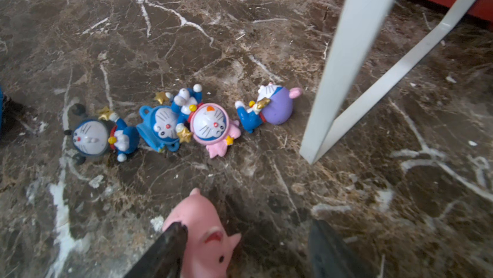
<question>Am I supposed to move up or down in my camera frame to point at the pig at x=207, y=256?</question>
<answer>Down.</answer>
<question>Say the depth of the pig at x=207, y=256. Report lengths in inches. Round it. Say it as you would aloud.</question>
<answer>Four inches.</answer>
